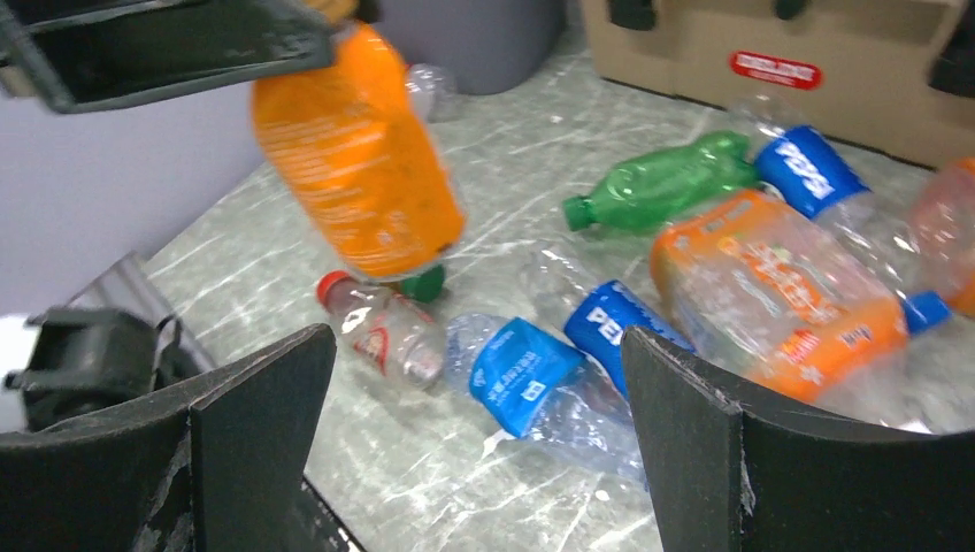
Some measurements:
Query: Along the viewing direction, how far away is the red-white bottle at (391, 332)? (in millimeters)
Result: 381 mm.
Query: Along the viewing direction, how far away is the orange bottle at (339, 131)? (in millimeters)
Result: 168 mm.
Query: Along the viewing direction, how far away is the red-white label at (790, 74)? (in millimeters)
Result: 421 mm.
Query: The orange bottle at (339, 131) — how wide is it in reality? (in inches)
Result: 2.1 in.
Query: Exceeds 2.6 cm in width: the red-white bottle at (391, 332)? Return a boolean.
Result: True
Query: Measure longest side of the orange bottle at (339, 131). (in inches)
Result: 3.3 in.
